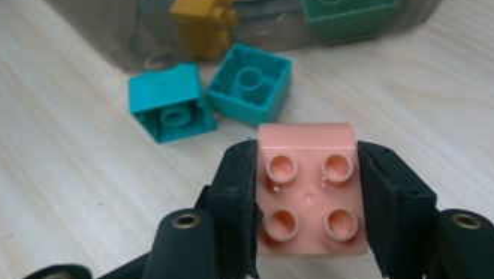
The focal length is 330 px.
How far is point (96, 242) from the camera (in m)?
0.148
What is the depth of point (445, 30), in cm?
19.2
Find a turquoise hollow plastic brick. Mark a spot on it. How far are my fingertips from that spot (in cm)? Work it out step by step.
Where the fingertips would meet: at (305, 164), depth ≈ 11.2 cm
Turquoise hollow plastic brick: at (171, 110), depth ≈ 14.8 cm
Forward = object depth − fingertip depth = 14.8 − 11.2 = 3.6 cm
Right of the fingertips ≈ -5.8 cm
Down from the fingertips ≈ -2.2 cm
Straight-line distance = √(forward² + right² + down²) = √(3.6² + (-5.8)² + (-2.2)²) = 7.2 cm
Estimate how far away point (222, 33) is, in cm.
16.6
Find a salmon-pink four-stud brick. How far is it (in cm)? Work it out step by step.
Position in the image: (307, 171)
Opposite edges: (311, 125), (311, 254)
Size in the image = 254 − 125 = 129 px
Real size ≈ 3.5 cm
Depth = focal length × real size ÷ size in the image = 330 × 3.5 ÷ 129 = 9.0 cm
